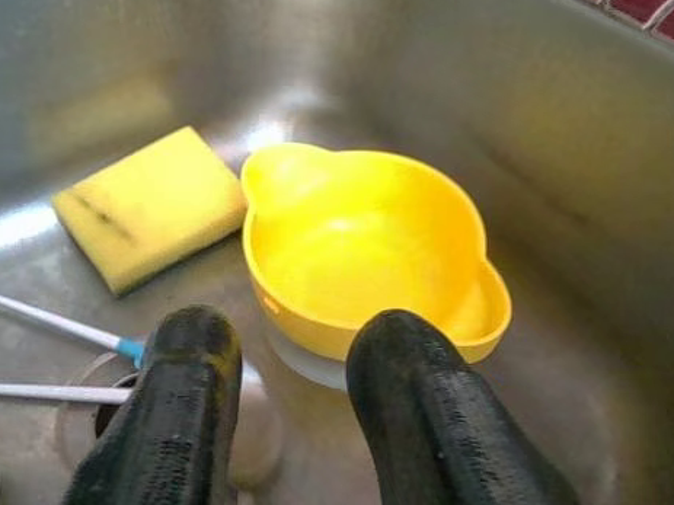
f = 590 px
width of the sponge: 0.087 metres
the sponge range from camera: 0.307 metres
